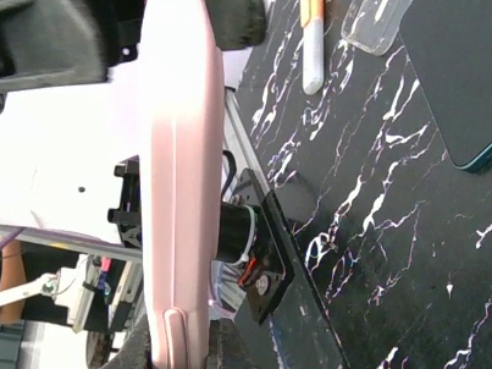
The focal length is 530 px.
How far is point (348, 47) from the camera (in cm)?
45.5
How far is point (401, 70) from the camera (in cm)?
37.7
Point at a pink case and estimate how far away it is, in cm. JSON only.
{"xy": [182, 58], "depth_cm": 7.8}
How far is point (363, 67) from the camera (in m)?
0.425
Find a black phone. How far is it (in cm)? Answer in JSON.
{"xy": [491, 70], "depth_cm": 28.5}
